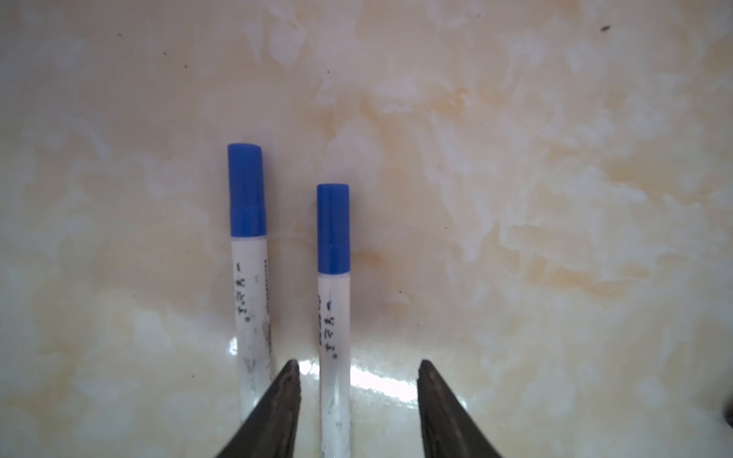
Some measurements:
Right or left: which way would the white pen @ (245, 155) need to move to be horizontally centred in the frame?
right
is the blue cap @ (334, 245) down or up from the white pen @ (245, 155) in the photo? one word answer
down
